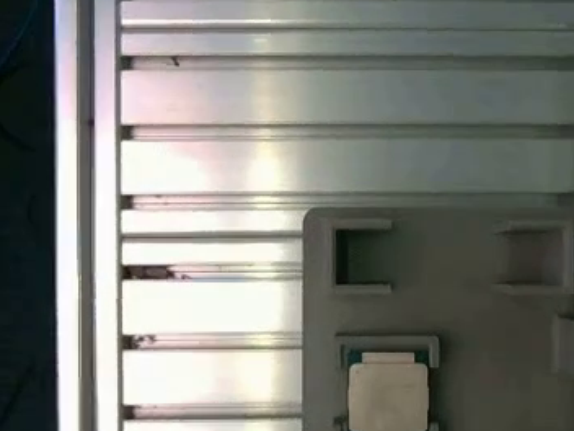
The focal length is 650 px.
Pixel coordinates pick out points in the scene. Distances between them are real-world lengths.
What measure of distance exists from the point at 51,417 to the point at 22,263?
28.2 centimetres

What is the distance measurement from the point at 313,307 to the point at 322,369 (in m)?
0.035

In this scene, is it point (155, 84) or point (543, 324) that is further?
point (155, 84)

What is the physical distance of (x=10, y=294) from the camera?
122.7 cm

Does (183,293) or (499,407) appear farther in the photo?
(183,293)

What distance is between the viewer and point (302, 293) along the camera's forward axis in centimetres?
36.6

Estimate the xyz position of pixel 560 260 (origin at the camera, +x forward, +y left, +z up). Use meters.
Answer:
(0.316, -0.140, -0.023)

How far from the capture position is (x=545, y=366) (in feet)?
1.128

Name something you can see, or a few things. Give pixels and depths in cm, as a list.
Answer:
- cpu [390,399]: 33.7 cm

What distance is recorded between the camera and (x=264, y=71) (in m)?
0.377

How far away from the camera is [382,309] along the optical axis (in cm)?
35.5

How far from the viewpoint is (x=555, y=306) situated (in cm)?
34.5

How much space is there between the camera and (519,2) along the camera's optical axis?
1.195 ft

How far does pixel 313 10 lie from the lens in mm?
376

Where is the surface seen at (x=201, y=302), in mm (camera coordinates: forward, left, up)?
(373, 48, -50)

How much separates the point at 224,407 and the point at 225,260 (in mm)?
83

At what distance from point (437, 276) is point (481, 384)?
0.215 ft
